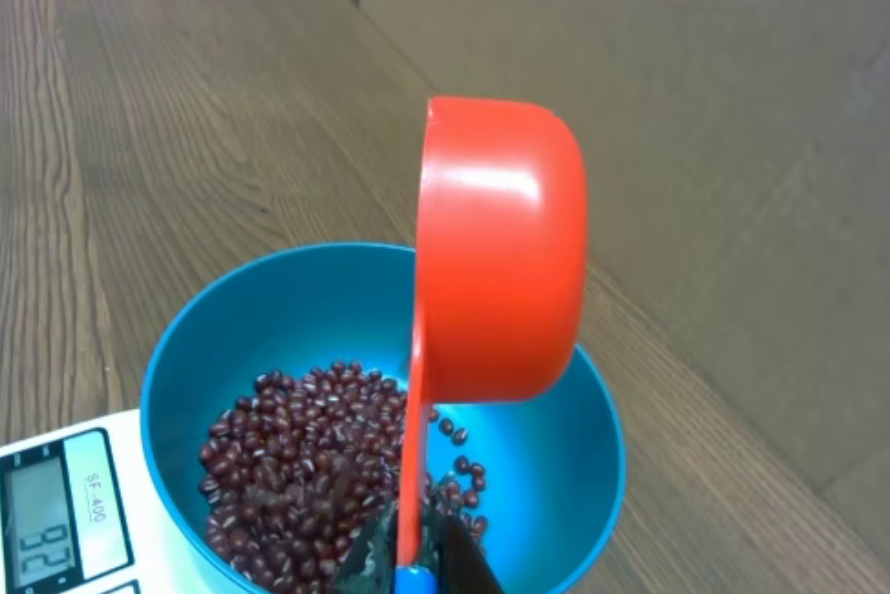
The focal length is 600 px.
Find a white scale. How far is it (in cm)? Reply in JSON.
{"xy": [75, 574], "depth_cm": 21.8}
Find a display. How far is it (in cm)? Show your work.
Position in the image: (42, 532)
Edges: (11, 524), (69, 520)
Apparent size = sqrt((69 - 11)^2 + (524 - 520)^2) = 58 px
True size ≈ 2.1 cm
Distance from the camera = focal length * true size / apparent size = 600 * 2.1 / 58 = 21.7 cm
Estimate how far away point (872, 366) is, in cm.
33.4
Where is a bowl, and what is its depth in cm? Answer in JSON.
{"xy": [307, 309], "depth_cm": 26.7}
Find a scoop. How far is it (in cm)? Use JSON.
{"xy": [501, 185], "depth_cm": 9.5}
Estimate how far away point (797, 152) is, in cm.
35.1
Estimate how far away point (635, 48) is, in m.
0.442
